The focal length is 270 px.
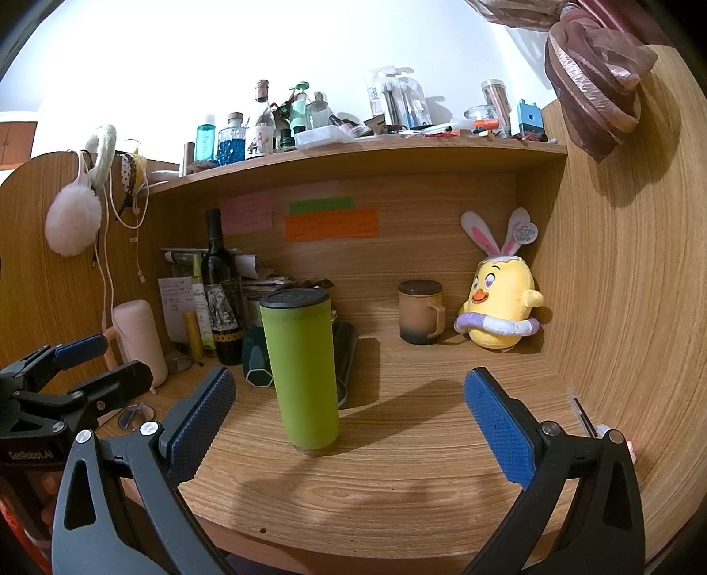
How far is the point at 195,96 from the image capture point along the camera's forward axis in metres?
0.546

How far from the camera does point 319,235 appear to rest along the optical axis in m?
0.602

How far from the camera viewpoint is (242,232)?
0.630 meters

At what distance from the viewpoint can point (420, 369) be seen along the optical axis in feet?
1.483

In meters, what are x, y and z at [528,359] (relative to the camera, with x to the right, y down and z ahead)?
(0.333, 0.122, 0.417)

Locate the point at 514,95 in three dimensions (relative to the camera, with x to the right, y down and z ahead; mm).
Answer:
(388, -461, 426)

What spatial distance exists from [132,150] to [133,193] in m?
0.095

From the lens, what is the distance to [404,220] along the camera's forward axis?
56.4 centimetres

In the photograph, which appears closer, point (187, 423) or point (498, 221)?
point (187, 423)

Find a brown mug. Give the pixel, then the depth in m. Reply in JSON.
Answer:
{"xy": [419, 317], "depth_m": 0.515}

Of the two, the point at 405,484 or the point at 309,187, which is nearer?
the point at 405,484

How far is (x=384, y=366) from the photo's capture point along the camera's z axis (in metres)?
0.475

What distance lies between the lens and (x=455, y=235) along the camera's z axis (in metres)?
0.554

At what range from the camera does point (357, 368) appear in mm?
473

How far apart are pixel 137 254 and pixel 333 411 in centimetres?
49.2

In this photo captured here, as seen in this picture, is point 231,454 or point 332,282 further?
point 332,282

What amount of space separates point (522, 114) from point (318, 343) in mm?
487

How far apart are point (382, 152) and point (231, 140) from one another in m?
0.264
